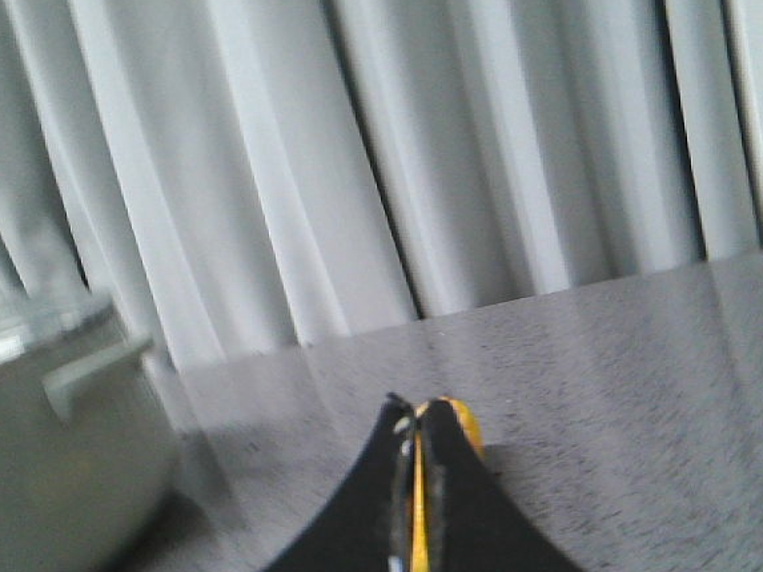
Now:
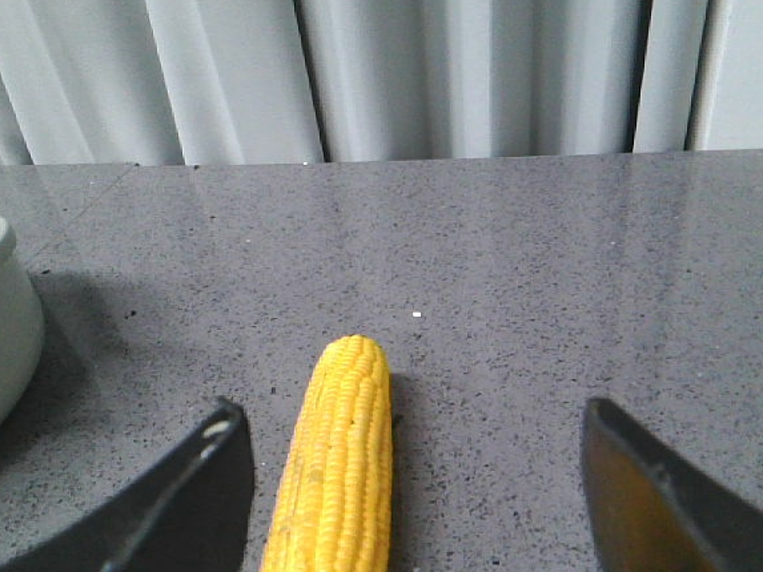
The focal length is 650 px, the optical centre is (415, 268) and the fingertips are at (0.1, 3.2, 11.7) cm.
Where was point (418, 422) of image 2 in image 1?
[516, 474]
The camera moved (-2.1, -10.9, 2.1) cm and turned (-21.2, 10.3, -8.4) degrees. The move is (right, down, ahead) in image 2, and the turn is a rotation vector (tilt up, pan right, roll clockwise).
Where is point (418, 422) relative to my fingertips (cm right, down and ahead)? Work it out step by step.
Match in image 1: (516, 474)
Lens distortion: small
Corrected for the turn = (516, 474) rotated by (21.2, -10.3, 8.4) degrees = (383, 230)
Disparity in y = 230 - 422 = -192 px
Pixels from centre = 230 - 268 = -38 px
Depth = (focal length × move down - pixels from centre × move ahead) / disparity = (650 × (-10.9) - (-38) × 2.1) / (-192) = (-7085 - (-79.8)) / (-192) = -7005.2 / (-192) = 36.5 cm
Right of the camera = (x - centre x) × depth / focal length = (418 - 415) × 36.5 / 650 = 0.2 cm
Down from the camera = (y - centre y) × depth / focal length = (422 - 268) × 36.5 / 650 = 8.6 cm
From the fingertips = (right, down, depth) - fingertips = (0.2, 8.6, 36.5) - (0.1, 3.2, 11.7) = (0.1, 5.4, 24.8) cm
Is that point where the fingertips would close? no
